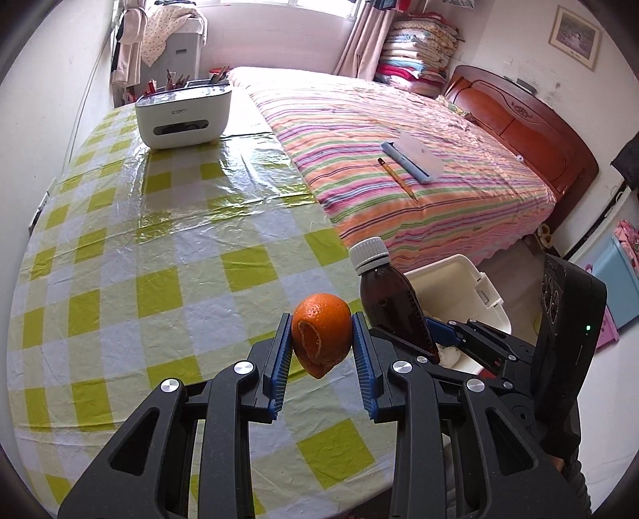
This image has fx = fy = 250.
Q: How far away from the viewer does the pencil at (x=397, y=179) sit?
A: about 0.471m
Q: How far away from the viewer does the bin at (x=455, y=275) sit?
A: about 0.387m
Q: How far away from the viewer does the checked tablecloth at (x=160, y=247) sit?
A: about 0.267m
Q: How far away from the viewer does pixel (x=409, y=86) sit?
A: about 1.889m
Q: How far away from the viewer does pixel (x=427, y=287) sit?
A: about 0.366m
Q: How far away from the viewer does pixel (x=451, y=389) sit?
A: about 0.070m
